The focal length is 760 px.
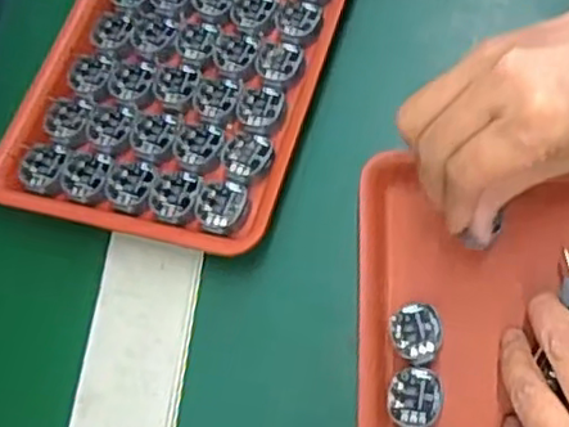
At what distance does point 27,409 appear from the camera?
113.3 centimetres

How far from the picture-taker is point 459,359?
363 millimetres

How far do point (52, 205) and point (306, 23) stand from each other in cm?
16.8

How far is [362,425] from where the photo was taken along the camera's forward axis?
35.6 centimetres

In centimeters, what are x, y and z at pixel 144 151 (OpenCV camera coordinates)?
(-7.4, -3.5, 43.1)

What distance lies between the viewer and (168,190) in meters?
0.42

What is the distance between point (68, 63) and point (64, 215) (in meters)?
0.10

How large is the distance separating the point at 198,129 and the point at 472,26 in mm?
168

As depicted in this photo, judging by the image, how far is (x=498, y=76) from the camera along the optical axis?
29.9 cm

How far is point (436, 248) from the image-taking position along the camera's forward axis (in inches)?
15.00

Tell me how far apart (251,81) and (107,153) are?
8.6 cm

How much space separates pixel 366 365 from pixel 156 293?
0.12 metres

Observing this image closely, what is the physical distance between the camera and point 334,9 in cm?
44.1

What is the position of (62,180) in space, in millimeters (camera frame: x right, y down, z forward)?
(-116, -19, 434)

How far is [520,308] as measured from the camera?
0.37 metres

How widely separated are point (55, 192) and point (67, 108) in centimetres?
5.1

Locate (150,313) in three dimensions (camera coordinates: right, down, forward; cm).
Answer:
(-6.5, 4.9, 41.2)

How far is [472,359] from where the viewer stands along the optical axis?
36.3cm
